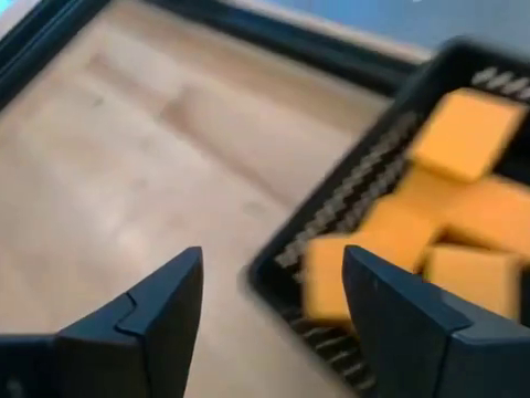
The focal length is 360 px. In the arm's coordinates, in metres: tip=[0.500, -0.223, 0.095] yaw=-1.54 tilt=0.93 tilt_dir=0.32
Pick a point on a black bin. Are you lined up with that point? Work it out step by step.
Black bin: pixel (269, 272)
Where the gripper would land if lowered straight down: (307, 295)
Error right in the image: about -0.016 m
Error up in the image: about 0.012 m
Image right, in the arm's axes = (cos(yaw), sin(yaw)) = (cos(-1.54), sin(-1.54)) = (0.031, -1.000)
Image up, in the arm's axes = (-sin(yaw), cos(yaw)) = (1.000, 0.031)
Move = error right * image right + error up * image up = -0.016 * (0.031, -1.000) + 0.012 * (1.000, 0.031) = (0.012, 0.016) m
Target = tip + move = (0.500, -0.223) + (0.012, 0.016) = (0.512, -0.207) m
Distance to move = sqrt(0.012^2 + 0.016^2) = 0.02000 m
Lined up (within 0.02 m)? 0.02000 >= 0.02, so no
